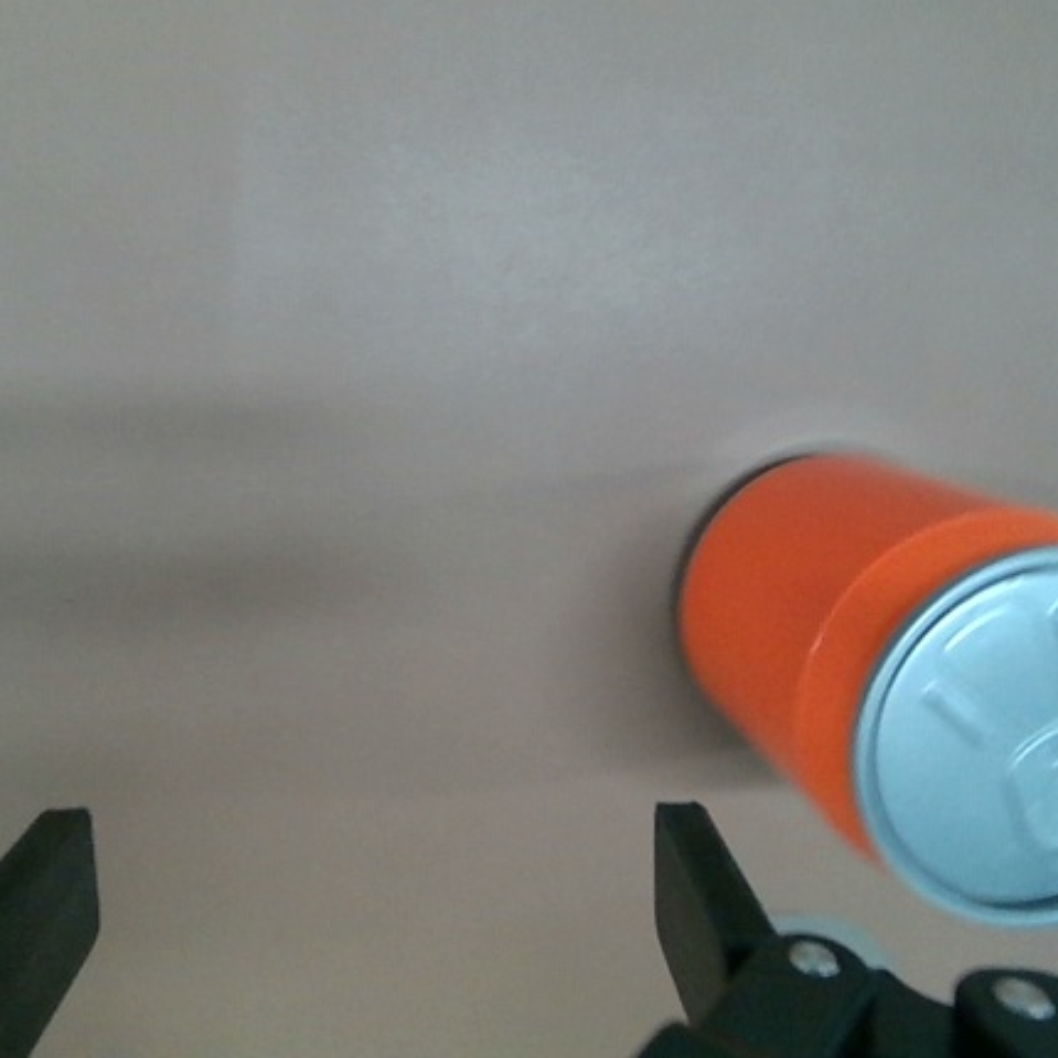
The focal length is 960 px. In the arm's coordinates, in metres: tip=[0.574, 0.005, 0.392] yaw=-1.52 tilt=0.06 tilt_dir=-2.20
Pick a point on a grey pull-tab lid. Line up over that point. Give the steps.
Grey pull-tab lid: at (1037, 739)
Spot straight below the gripper: (380, 469)
Error right in the picture ≈ 0.267 m
Error up in the picture ≈ -0.088 m
Picture right, in the arm's axes = (cos(yaw), sin(yaw)) = (cos(-1.52), sin(-1.52)) = (0.051, -0.999)
Picture up, in the arm's axes = (-sin(yaw), cos(yaw)) = (0.999, 0.051)
Move = error right × picture right + error up × picture up = 0.267 × (0.051, -0.999) + (-0.088) × (0.999, 0.051) = (-0.074, -0.271) m
New position = tip + move = (0.574, 0.005) + (-0.074, -0.271) = (0.500, -0.266) m
Distance to move = √((-0.074)² + (-0.271)²) = 0.281 m
Already lined up (within 0.02 m)? 0.281 ≥ 0.02, so no
